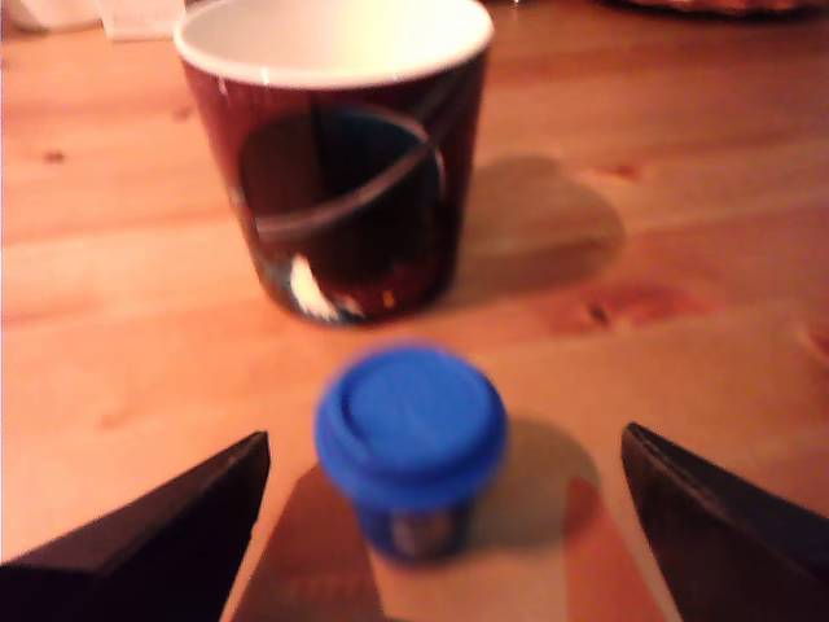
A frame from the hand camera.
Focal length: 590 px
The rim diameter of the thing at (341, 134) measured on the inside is 3.0 inches.
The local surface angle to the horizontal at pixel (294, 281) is 86°.
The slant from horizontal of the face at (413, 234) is 85°.
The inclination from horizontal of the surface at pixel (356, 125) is 83°.
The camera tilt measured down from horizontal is 42°.
